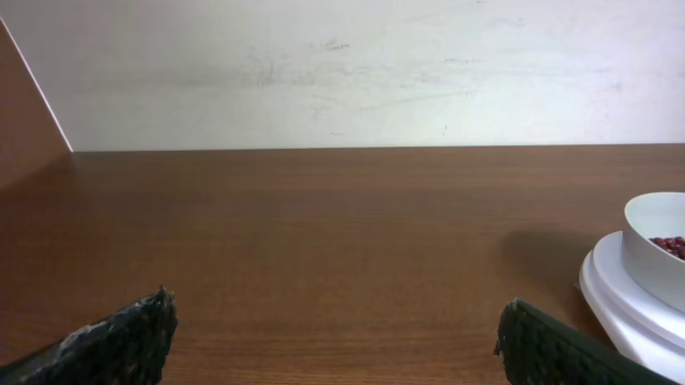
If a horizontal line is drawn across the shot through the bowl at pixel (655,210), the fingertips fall below it.
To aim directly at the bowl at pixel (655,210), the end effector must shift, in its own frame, down.
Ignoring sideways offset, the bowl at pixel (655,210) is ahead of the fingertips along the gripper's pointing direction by 19.1 cm.
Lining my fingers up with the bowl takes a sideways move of 27.1 cm to the right.
